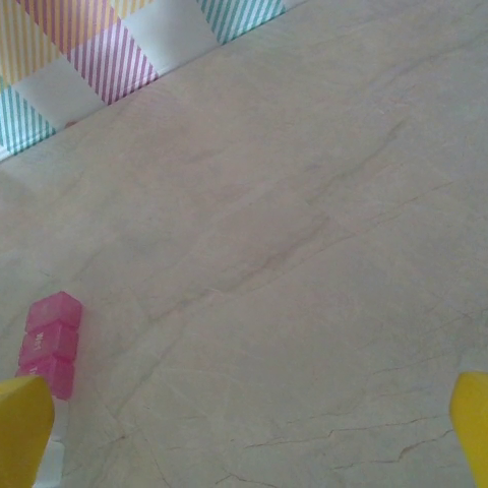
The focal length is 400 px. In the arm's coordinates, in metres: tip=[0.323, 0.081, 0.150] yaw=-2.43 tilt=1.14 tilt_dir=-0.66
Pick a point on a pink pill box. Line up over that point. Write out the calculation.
Pink pill box: at (60, 307)
Spot straight below the gripper: (366, 470)
Offset right in the image: about -0.216 m
Offset up in the image: about 0.127 m
Image right, in the arm's axes = (cos(yaw), sin(yaw)) = (cos(-2.43), sin(-2.43)) = (-0.757, -0.653)
Image up, in the arm's axes = (-sin(yaw), cos(yaw)) = (0.653, -0.757)
Move = offset right * image right + offset up * image up = -0.216 * (-0.757, -0.653) + 0.127 * (0.653, -0.757) = (0.246, 0.045) m
New position = tip + move = (0.323, 0.081) + (0.246, 0.045) = (0.569, 0.126) m
Length of the move = sqrt(0.246^2 + 0.045^2) = 0.250 m
Already lined up (within 0.02 m)? 0.250 >= 0.02, so no
